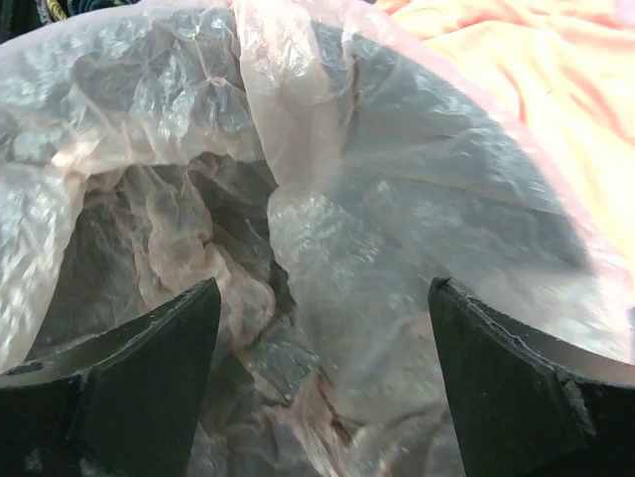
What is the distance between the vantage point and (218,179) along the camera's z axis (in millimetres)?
201

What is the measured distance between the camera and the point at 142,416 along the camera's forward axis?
0.286ft

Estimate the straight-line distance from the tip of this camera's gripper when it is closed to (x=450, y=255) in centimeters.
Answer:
4.7

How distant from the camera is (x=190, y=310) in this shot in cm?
11.7

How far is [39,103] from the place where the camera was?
0.117 metres

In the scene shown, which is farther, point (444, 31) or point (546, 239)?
point (444, 31)

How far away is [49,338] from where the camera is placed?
0.201 meters

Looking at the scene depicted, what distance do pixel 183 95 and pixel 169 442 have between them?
96 mm

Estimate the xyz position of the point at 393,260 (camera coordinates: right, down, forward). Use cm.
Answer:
(3.0, 0.9, 16.6)

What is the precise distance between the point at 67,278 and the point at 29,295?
0.272 feet

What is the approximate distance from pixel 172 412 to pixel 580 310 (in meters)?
0.128

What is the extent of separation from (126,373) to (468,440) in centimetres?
8.3

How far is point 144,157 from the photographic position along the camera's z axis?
0.451 ft

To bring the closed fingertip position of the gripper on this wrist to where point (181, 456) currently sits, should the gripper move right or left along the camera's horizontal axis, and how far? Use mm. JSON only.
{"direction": "left", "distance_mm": 37}

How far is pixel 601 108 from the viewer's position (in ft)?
1.368

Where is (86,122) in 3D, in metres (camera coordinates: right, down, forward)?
(-0.066, -0.033, 0.124)

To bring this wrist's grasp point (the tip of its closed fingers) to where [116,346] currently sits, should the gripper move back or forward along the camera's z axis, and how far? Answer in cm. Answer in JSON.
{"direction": "back", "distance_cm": 6.2}

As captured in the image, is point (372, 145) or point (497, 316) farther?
point (372, 145)

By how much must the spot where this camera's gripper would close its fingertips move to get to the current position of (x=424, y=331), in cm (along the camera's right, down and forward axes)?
(4.1, 2.0, 2.3)

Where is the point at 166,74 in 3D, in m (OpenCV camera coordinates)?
(-0.045, -0.049, 0.128)

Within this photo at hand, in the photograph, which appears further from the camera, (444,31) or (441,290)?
(444,31)

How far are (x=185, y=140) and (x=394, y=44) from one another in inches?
2.81

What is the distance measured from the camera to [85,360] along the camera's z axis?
0.080 metres

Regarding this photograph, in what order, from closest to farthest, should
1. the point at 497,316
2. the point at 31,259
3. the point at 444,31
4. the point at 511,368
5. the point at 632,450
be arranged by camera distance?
the point at 632,450, the point at 511,368, the point at 497,316, the point at 31,259, the point at 444,31

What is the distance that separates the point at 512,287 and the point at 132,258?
167mm

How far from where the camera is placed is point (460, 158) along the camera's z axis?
5.51 inches

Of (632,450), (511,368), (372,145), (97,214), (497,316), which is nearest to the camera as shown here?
(632,450)
